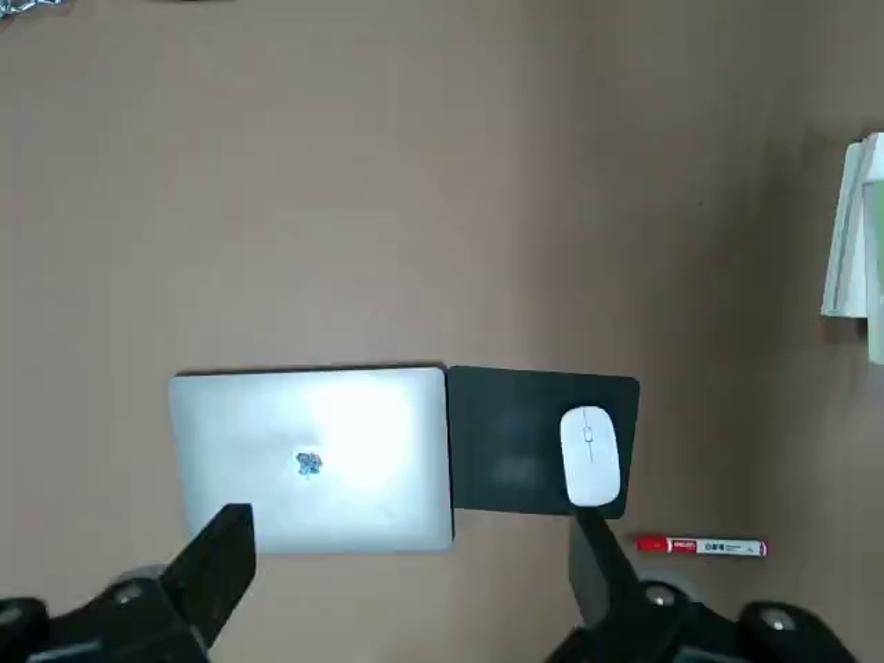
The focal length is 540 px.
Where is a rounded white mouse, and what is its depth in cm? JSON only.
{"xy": [590, 456], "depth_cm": 56.5}
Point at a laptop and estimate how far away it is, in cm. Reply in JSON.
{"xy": [314, 462], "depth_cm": 59.3}
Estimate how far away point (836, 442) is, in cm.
57.9
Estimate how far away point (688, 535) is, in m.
0.601
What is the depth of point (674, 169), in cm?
54.3
